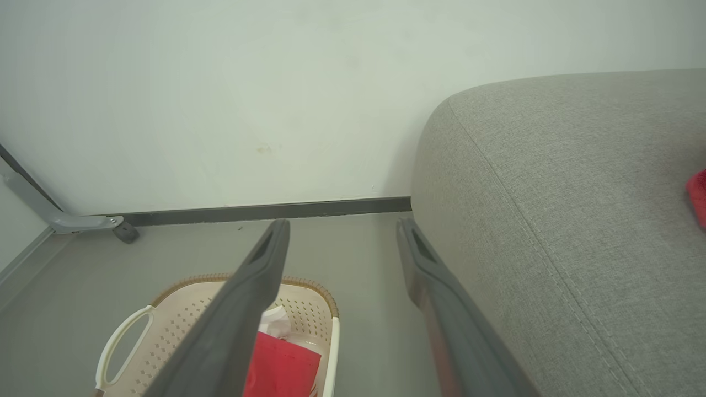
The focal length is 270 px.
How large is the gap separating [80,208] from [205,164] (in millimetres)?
465

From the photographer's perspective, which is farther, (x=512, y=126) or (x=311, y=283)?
(x=311, y=283)

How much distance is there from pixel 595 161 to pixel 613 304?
0.431 ft

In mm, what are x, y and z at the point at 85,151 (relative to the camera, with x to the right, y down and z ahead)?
(-647, -160, 622)

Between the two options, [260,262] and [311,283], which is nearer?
[260,262]

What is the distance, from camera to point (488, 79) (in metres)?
0.477

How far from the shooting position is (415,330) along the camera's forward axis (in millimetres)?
492

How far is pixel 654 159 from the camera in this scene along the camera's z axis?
208mm

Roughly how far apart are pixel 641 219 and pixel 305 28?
0.498 metres

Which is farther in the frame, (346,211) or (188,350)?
(346,211)

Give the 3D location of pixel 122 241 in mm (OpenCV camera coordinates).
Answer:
(-651, 64, 742)

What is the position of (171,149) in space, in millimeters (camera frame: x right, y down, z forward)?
(-417, -159, 611)

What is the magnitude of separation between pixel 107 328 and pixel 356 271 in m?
0.543

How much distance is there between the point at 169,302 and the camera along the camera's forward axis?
423 mm

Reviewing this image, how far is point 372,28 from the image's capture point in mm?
439

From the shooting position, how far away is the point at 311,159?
2.018ft

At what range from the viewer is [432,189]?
1.311 feet

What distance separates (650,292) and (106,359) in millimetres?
548

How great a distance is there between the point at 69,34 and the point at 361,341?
77.3 cm

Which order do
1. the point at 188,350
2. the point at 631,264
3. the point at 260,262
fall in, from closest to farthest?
the point at 188,350 → the point at 260,262 → the point at 631,264

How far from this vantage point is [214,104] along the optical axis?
538mm

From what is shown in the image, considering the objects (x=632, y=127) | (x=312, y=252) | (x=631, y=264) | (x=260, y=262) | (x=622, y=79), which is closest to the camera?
(x=260, y=262)

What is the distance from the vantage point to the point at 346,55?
46.8 cm
